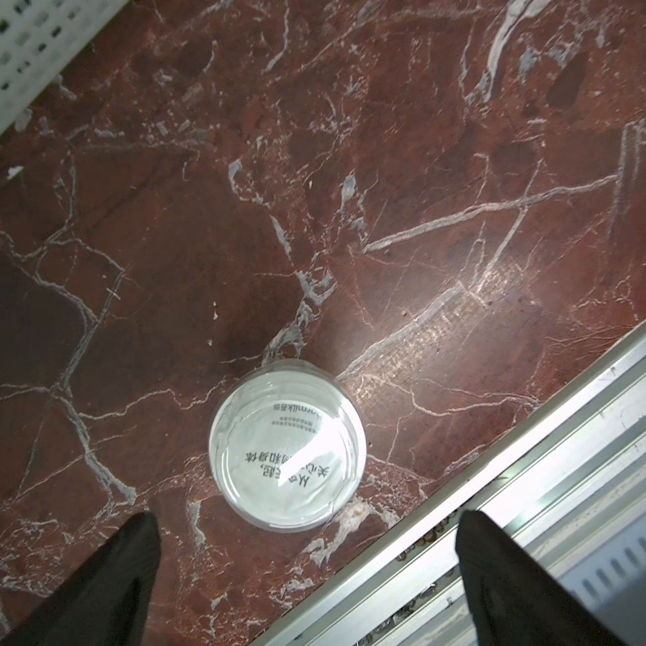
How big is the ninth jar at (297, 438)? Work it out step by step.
Actual size ≈ 7.1 cm
Endpoints: (229, 504), (345, 393)
Apparent size = √((345 - 229)² + (504 - 393)²) = 161 px
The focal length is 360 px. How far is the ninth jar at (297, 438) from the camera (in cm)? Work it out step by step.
Distance from the camera = focal length × actual size / apparent size = 360 × 7.1 / 161 = 15.9 cm
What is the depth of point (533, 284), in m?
0.211
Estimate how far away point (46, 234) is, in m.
0.204
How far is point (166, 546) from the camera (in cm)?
23.6
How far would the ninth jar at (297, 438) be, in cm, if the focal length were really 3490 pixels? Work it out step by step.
Distance from the camera = focal length × actual size / apparent size = 3490 × 7.1 / 161 = 153.9 cm
